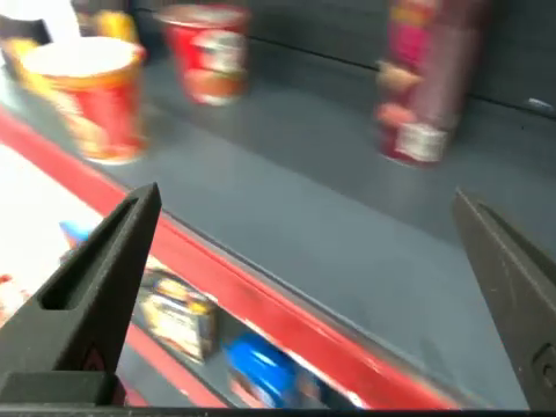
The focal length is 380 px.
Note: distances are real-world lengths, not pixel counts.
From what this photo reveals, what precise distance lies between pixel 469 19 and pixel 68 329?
418 millimetres

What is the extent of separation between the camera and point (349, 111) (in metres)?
0.534

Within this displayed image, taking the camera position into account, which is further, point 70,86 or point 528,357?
point 70,86

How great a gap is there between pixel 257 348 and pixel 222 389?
0.133m

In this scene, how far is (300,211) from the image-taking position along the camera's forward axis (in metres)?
0.395

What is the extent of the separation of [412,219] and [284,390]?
29.2cm

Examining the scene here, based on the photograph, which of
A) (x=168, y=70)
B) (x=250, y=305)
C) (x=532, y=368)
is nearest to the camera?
(x=532, y=368)

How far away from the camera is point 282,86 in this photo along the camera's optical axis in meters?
0.587

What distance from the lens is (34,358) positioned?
0.222ft

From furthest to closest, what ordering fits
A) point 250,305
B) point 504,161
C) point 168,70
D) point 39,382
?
point 168,70 → point 504,161 → point 250,305 → point 39,382

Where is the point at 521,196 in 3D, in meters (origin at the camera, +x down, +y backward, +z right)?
(-0.013, -0.411, 0.262)

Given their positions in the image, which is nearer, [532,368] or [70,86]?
[532,368]

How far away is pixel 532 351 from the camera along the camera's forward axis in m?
0.086

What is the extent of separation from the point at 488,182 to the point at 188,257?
33.5 centimetres

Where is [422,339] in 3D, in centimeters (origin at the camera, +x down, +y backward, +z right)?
(10.0, -29.2, 11.0)

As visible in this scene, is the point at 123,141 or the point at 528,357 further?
the point at 123,141

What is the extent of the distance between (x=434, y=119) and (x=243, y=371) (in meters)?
0.408

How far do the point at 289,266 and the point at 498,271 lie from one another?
250mm

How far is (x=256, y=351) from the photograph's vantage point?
54.0 centimetres

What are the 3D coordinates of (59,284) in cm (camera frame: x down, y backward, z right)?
(1.7, -8.5, -4.8)

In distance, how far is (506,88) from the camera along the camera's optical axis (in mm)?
457

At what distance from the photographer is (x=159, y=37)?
707mm

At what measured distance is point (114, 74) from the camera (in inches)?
14.91
